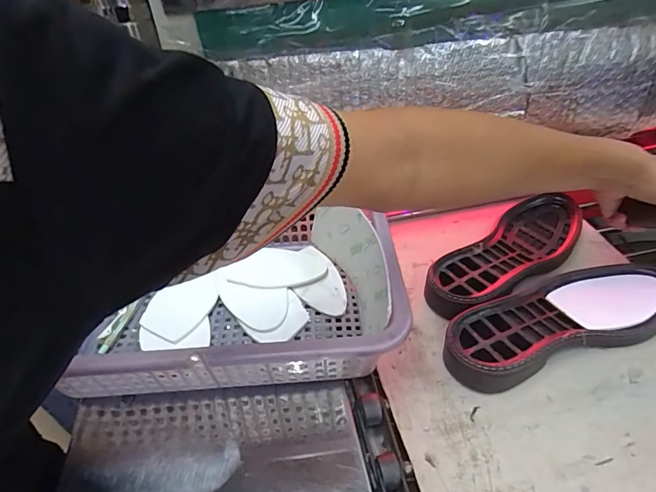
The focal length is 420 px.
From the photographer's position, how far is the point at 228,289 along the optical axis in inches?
17.94

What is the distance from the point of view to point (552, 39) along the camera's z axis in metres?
0.446

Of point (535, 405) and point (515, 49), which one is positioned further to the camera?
point (515, 49)

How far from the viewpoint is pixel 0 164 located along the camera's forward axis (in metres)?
0.133

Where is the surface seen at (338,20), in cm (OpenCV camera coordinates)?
(1.0, -21.8, 40.7)

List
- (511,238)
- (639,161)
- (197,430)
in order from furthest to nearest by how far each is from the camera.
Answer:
(511,238) → (197,430) → (639,161)

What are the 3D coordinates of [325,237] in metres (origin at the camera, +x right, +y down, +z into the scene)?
(-0.003, -0.011, 0.502)

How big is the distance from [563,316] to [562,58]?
11.01 inches

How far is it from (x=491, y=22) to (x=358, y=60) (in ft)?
0.469

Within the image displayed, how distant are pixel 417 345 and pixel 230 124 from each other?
32.7cm

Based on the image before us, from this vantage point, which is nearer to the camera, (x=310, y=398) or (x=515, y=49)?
(x=310, y=398)

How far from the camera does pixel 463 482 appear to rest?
13.11 inches

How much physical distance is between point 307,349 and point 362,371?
0.079 meters

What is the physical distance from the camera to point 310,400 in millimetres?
388

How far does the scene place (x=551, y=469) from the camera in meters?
0.334

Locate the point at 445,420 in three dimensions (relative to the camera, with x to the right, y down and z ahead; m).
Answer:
(0.105, 0.155, 0.372)

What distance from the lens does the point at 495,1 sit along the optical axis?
42.4 cm

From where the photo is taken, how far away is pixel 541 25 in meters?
0.434

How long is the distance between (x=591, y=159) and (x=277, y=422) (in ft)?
1.165

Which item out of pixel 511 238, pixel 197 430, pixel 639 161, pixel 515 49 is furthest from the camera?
pixel 511 238

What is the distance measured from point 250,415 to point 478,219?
1.296 feet

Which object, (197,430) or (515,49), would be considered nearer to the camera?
(197,430)

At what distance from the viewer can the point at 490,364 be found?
0.376 meters
